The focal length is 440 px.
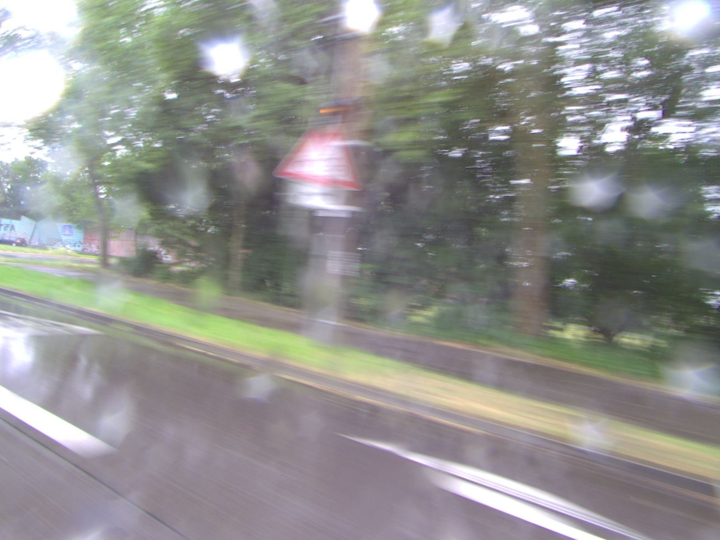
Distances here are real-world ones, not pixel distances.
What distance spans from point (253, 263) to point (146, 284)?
7.70m

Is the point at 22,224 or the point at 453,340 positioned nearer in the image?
the point at 453,340

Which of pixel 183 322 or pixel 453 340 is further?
pixel 453 340

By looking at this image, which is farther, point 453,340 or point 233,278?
point 233,278

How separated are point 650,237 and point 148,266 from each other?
23.0m

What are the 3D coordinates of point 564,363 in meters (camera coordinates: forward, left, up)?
(10.05, -4.66, -2.05)

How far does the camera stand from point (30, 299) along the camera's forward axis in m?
11.3

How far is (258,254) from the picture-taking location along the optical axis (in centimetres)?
1781

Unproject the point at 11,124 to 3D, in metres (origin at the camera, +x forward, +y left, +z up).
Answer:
(20.52, 15.88, 6.36)

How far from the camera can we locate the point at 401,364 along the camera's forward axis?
8210 millimetres

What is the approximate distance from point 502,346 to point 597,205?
4.25m

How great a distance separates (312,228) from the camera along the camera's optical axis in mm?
15754

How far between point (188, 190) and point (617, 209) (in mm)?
17126

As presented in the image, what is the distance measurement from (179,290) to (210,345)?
1414 cm

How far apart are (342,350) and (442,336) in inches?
174

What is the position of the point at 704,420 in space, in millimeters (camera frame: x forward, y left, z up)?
(6806, -5340, -2258)

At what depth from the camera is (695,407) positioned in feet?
25.4

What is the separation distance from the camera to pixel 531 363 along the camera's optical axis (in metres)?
10.3

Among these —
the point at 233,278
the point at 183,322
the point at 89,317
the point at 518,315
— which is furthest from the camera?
the point at 233,278

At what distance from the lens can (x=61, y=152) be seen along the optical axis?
1060 inches

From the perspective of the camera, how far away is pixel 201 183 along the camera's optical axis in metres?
20.6

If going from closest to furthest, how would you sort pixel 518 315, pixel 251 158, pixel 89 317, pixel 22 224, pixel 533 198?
pixel 251 158 < pixel 89 317 < pixel 533 198 < pixel 518 315 < pixel 22 224

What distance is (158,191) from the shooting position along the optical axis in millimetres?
20632
